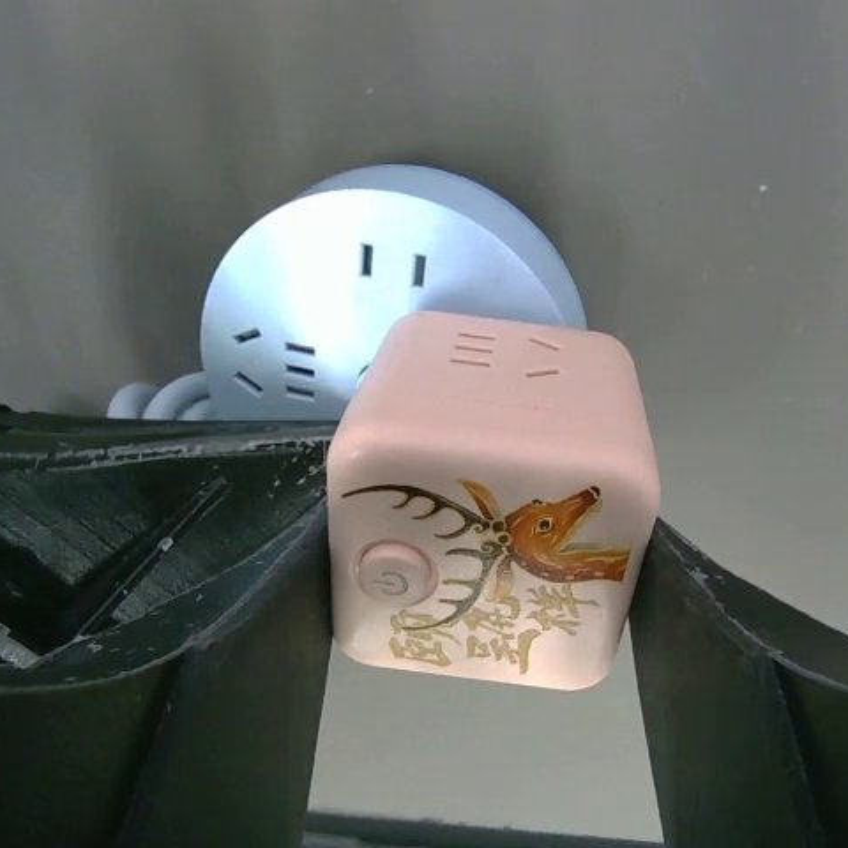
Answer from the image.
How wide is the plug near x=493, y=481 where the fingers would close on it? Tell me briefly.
About 5.8 centimetres across.
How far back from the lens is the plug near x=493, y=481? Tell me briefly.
The plug near x=493, y=481 sits about 11.9 centimetres away.
